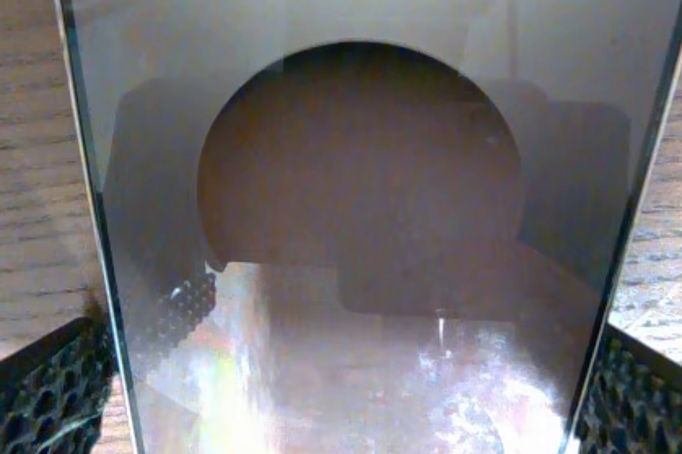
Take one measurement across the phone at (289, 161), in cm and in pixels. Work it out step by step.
Real size ≈ 7.8 cm
Edges: (85, 161), (650, 161)
Size in pixels = 650 − 85 = 565 px
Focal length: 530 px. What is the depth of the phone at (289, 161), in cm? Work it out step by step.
Distance = focal length × real size ÷ size in pixels = 530 × 7.8 ÷ 565 = 7.3 cm
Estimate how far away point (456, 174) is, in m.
0.073
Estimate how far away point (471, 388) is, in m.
0.086
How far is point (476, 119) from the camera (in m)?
0.070
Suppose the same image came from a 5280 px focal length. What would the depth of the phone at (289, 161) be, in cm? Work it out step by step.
Distance = focal length × real size ÷ size in pixels = 5280 × 7.8 ÷ 565 = 72.9 cm
